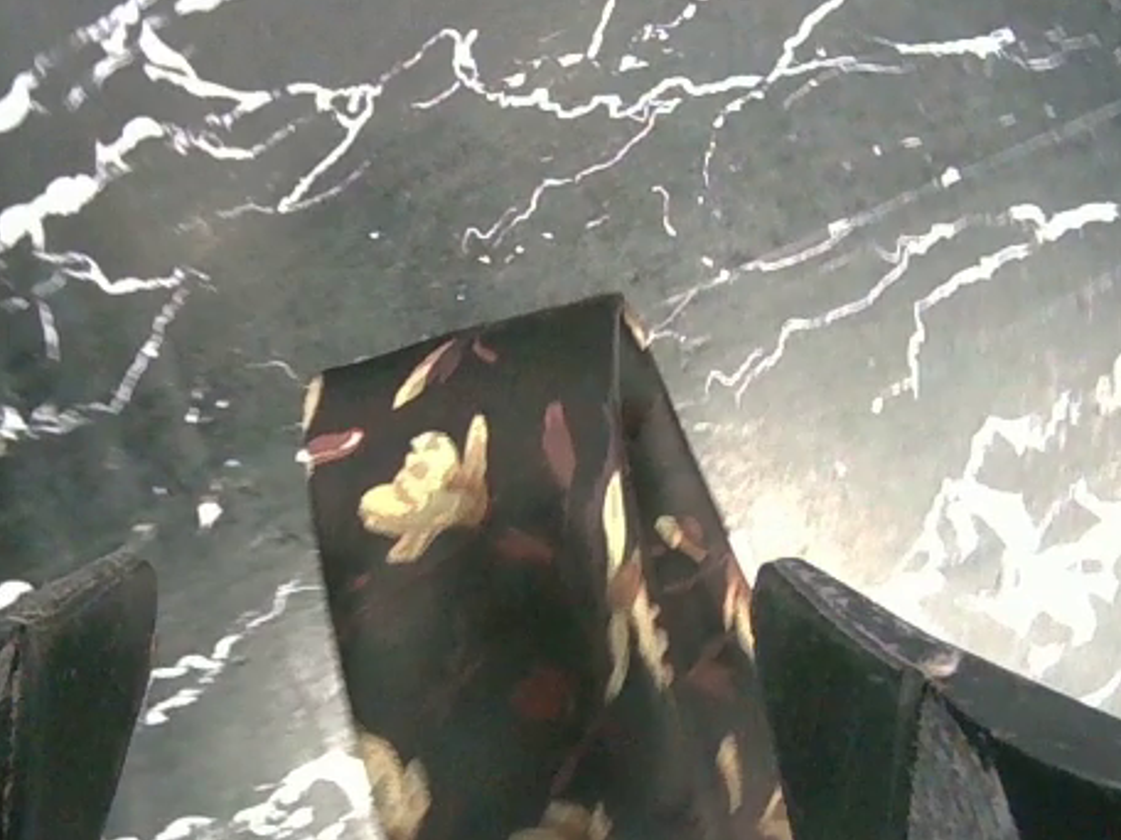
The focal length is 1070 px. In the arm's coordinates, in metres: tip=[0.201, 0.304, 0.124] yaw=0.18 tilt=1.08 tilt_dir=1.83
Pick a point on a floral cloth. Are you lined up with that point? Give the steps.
Floral cloth: pixel (534, 578)
Spot straight below the gripper: (493, 597)
Error right in the picture ≈ 0.008 m
Error up in the picture ≈ 0.004 m
Picture right, in the arm's axes = (cos(yaw), sin(yaw)) = (cos(0.18), sin(0.18)) = (0.984, 0.179)
Picture up, in the arm's axes = (-sin(yaw), cos(yaw)) = (-0.179, 0.984)
Move = error right · picture right + error up · picture up = 0.008 · (0.984, 0.179) + 0.004 · (-0.179, 0.984) = (0.007, 0.005) m
Goal = tip + move = (0.201, 0.304) + (0.007, 0.005) = (0.208, 0.309) m
Distance to move = √(0.007² + 0.005²) = 0.009 m
Lined up (within 0.02 m)? 0.009 < 0.02, so yes
